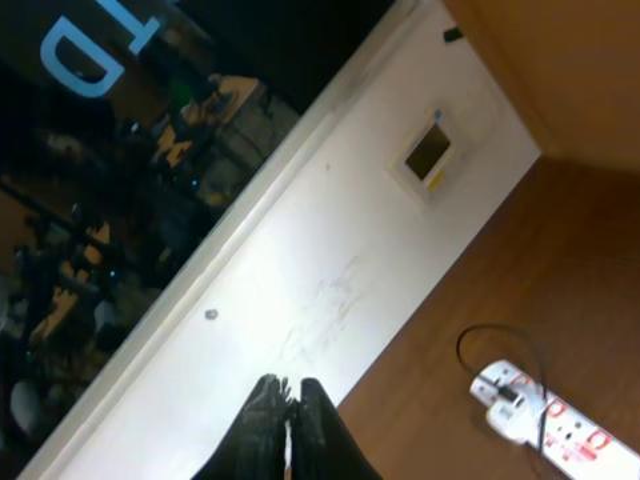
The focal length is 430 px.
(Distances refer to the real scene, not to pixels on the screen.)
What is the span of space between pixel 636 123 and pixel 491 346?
0.379 metres

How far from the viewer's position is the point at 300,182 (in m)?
0.630

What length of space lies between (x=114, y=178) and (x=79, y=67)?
14.1 cm

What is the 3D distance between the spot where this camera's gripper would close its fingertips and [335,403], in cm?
76.2

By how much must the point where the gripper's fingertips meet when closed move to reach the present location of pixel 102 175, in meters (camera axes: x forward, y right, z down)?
(0.464, -0.285, -0.121)

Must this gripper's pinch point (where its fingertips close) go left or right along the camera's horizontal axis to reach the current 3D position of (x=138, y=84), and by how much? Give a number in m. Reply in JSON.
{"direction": "left", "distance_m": 0.227}

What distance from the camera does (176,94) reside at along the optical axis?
22.17 inches

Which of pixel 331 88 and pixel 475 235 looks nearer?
pixel 331 88

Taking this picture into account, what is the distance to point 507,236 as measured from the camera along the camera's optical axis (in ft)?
2.579

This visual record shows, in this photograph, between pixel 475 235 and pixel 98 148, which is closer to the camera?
pixel 98 148

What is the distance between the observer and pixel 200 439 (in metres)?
0.693

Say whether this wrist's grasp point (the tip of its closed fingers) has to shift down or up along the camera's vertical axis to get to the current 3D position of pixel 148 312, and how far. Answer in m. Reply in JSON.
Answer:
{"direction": "down", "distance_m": 0.075}

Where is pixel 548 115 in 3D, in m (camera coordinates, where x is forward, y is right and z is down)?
(0.747, 0.383, -0.210)

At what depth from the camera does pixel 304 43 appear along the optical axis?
617 mm

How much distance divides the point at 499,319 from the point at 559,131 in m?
0.341

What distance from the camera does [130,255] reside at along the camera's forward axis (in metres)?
0.616

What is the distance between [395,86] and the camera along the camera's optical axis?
0.652m

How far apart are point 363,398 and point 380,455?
107mm

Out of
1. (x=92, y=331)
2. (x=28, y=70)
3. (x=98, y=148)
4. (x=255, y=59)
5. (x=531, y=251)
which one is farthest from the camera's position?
(x=531, y=251)

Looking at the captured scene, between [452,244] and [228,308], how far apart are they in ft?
1.402

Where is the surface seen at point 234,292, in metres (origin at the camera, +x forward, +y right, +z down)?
(0.636, -0.128, 0.078)

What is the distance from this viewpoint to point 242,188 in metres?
0.649

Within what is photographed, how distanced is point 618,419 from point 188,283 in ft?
1.876

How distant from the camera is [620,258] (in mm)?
641

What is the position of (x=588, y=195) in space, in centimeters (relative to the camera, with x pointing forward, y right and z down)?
(73.0, 43.7, -7.3)

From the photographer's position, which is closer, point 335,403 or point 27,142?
point 27,142

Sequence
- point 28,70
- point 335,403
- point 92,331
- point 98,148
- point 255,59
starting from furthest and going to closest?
point 335,403, point 92,331, point 255,59, point 98,148, point 28,70
